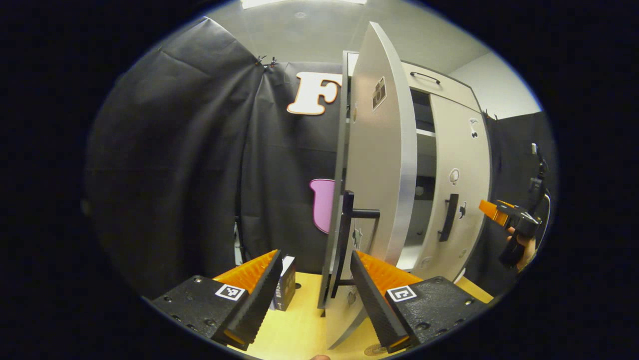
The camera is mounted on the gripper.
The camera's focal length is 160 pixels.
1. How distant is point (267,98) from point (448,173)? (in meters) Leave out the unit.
0.82
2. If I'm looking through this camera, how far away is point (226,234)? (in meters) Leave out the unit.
0.54
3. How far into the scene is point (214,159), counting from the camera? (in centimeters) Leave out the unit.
46
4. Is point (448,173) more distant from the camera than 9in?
Yes
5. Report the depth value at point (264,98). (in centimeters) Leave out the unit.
65
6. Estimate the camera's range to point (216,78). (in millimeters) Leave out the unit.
359
